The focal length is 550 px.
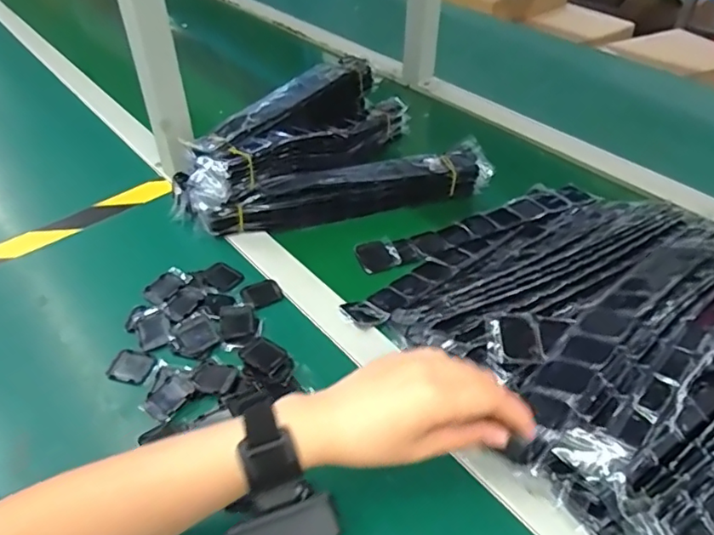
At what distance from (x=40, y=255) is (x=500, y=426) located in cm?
54.2

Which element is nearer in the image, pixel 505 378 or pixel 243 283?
pixel 505 378

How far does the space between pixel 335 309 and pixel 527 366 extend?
188mm

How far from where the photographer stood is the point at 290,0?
157.3 centimetres

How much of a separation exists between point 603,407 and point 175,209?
48.9 centimetres

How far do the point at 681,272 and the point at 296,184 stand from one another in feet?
1.269

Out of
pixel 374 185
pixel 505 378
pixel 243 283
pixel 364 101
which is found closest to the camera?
pixel 505 378

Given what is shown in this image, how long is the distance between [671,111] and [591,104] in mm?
117

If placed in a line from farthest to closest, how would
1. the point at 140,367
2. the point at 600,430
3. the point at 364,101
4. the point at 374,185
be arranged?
the point at 364,101, the point at 374,185, the point at 140,367, the point at 600,430

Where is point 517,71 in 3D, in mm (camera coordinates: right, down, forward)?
(279, -343, 986)

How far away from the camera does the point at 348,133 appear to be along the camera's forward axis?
0.731m

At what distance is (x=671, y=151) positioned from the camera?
913 millimetres

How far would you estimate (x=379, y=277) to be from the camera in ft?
1.961

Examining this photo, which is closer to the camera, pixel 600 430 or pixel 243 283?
pixel 600 430

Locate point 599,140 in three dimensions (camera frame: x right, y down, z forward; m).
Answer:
(0.411, -0.216, 0.971)

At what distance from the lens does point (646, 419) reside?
400 mm

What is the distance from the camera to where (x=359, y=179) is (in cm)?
64.4

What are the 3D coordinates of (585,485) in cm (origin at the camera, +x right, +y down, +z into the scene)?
(16.0, 15.3, 39.8)

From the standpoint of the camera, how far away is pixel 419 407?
33.4 centimetres

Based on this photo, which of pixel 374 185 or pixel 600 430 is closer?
pixel 600 430

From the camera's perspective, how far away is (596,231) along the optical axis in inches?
23.61

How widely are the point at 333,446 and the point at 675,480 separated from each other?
0.250 m

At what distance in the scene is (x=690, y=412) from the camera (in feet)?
1.465
